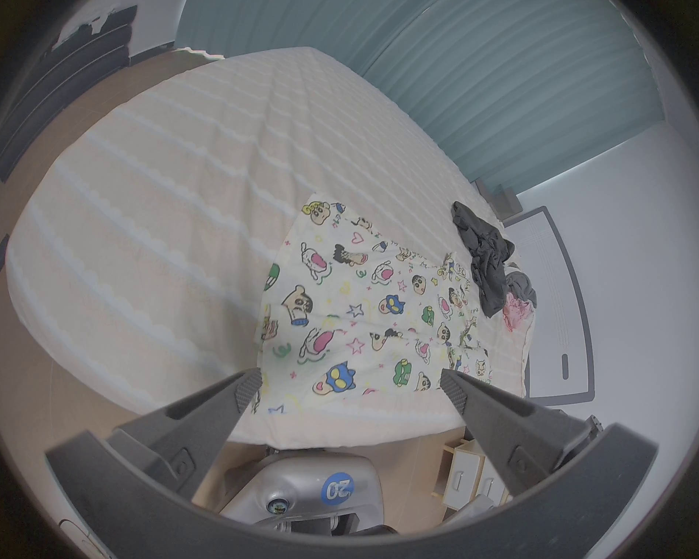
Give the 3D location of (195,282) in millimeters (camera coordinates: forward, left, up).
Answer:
(179, 171, -3)

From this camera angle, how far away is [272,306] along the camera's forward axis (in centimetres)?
22.1

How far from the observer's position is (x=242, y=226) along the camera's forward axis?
22.5cm

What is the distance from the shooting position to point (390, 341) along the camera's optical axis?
29.8cm

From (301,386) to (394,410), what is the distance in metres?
0.176

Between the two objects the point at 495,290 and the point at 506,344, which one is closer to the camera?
the point at 495,290

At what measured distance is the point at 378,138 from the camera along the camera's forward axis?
53.6 centimetres

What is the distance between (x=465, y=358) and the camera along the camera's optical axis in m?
0.373

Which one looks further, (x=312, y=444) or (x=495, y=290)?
(x=495, y=290)

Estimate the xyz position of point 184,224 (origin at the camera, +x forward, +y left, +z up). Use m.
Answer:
(0.183, 0.201, 0.067)

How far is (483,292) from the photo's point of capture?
0.614 m

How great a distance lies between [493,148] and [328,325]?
6.028ft

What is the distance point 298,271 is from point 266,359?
0.386 ft

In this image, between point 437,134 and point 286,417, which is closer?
point 286,417

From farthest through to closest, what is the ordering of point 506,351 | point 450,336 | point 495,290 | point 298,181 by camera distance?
point 506,351 → point 495,290 → point 450,336 → point 298,181

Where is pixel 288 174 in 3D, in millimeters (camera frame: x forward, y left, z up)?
(293, 103, 178)

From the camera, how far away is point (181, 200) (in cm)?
18.6

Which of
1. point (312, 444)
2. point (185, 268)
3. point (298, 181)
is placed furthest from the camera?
point (298, 181)

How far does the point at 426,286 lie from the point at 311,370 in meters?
0.310

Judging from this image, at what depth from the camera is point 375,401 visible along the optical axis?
10.33 inches

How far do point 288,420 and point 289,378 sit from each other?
57mm

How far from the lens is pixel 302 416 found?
204 mm

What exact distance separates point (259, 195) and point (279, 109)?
0.275 meters
